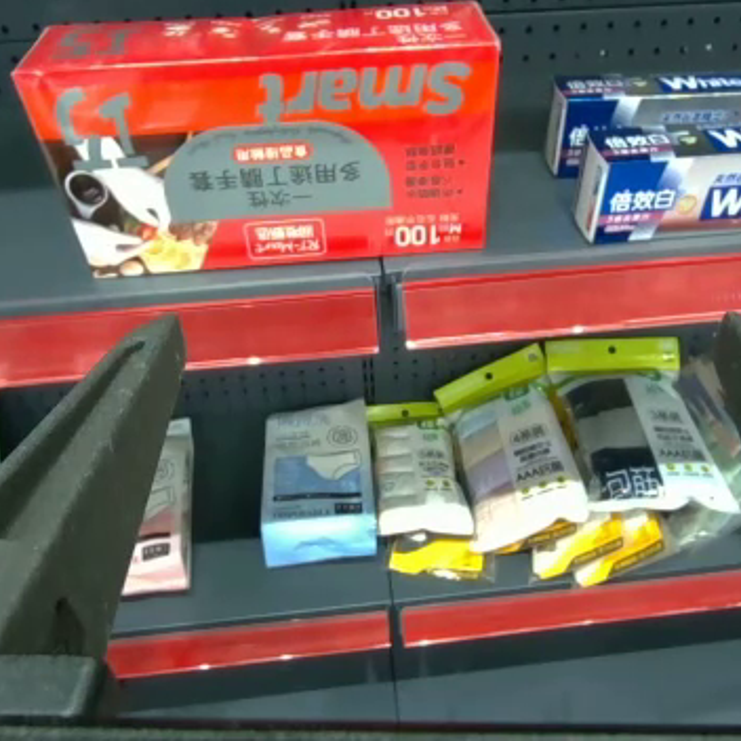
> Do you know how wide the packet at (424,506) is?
A grasp on the packet at (424,506) requires a jaw opening of about 0.091m.
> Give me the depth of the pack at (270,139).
The camera's distance to the pack at (270,139) comes out to 0.366m.
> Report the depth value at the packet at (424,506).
From where the picture was taken, the packet at (424,506) is about 0.770m away.
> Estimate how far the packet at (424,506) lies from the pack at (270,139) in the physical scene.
Taking depth into account, the pack at (270,139) and the packet at (424,506) are 0.502m apart.
